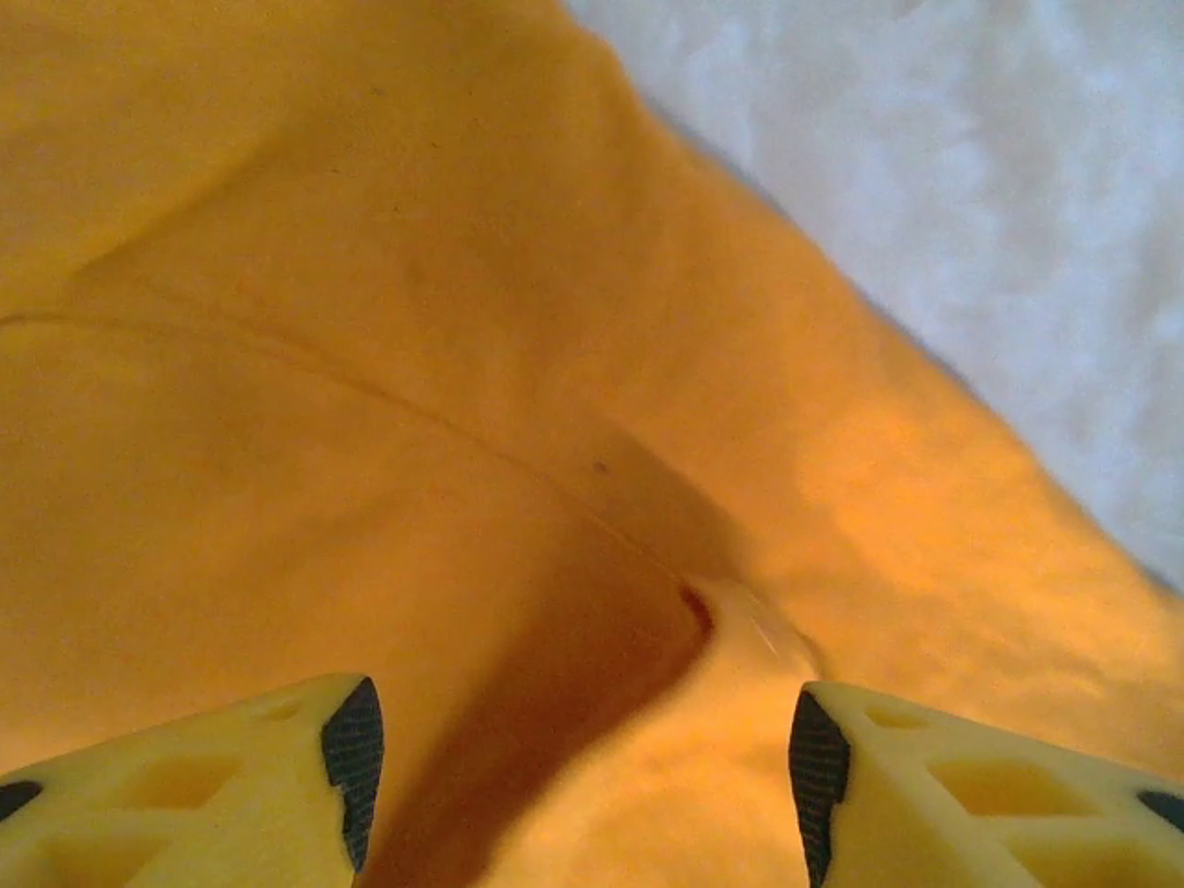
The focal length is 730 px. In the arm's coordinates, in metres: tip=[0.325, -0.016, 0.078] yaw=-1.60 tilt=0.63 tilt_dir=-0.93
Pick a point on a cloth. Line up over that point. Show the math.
Cloth: pixel (413, 369)
Going straight down, the gripper lands at: (433, 598)
Gap right in the picture ≈ -0.003 m
Gap up in the picture ≈ 0.046 m
Picture right, in the arm's axes = (cos(yaw), sin(yaw)) = (cos(-1.60), sin(-1.60)) = (-0.029, -1.000)
Picture up, in the arm's axes = (-sin(yaw), cos(yaw)) = (1.000, -0.029)
Move = gap right * picture right + gap up * picture up = -0.003 * (-0.029, -1.000) + 0.046 * (1.000, -0.029) = (0.046, 0.002) m
Goal = tip + move = (0.325, -0.016) + (0.046, 0.002) = (0.371, -0.014) m
Length of the move = sqrt(0.046^2 + 0.002^2) = 0.046 m
Lined up before the move (within 0.02 m)? 0.046 >= 0.02, so no
